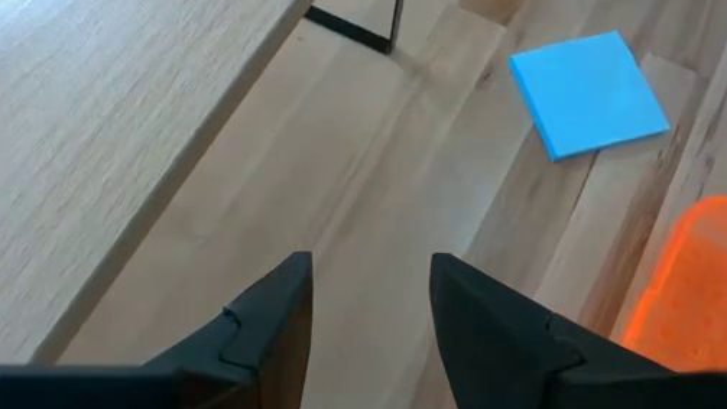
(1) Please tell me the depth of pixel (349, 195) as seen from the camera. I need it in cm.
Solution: 27.9 centimetres.
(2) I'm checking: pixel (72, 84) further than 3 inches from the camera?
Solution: Yes.
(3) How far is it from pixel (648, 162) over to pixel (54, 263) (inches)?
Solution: 12.3 inches.
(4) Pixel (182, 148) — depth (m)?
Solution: 0.123 metres.
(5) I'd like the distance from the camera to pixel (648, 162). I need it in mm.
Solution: 293 millimetres.
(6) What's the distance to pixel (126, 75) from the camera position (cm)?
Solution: 12.9 centimetres.
